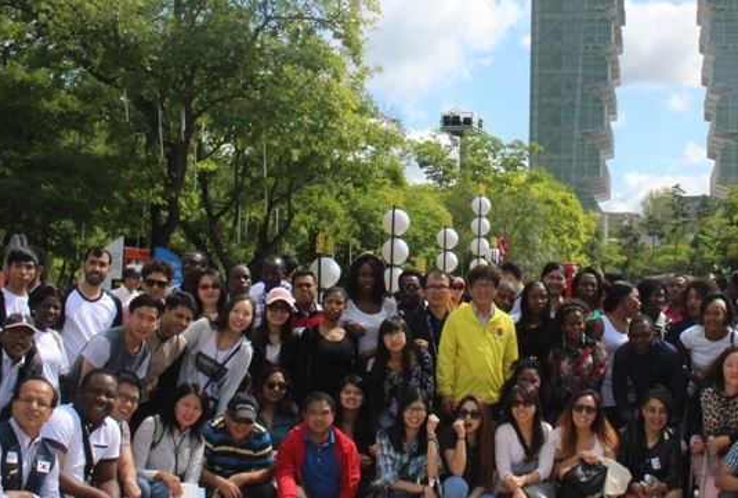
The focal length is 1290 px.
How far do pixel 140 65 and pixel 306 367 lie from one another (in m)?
14.7

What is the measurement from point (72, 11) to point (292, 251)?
12.4 metres

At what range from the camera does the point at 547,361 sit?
8.07 metres

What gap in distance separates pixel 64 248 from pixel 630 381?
58.0 feet

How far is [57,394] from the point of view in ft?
21.5

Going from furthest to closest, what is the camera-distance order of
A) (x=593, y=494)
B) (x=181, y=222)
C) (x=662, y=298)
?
(x=181, y=222)
(x=662, y=298)
(x=593, y=494)

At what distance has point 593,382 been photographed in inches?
311

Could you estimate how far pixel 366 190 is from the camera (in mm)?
26572

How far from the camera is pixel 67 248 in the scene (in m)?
24.1

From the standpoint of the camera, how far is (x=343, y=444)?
745cm

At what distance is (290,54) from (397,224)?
4092mm

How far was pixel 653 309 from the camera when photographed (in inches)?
367

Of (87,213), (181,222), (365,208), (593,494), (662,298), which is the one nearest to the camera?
(593,494)

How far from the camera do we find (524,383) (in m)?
7.49

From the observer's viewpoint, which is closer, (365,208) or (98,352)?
(98,352)

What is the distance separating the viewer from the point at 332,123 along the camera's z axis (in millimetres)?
22235

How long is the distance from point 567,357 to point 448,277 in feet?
4.30

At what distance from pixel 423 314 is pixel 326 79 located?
14017 mm

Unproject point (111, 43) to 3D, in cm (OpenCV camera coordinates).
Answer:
(-417, -336, 2145)

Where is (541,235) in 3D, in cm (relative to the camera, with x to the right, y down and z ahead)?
(634, -46, 4733)

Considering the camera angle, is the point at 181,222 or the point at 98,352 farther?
the point at 181,222

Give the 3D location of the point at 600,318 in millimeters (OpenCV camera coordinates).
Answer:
(1477, 452, 8179)

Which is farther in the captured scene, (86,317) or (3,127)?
(3,127)
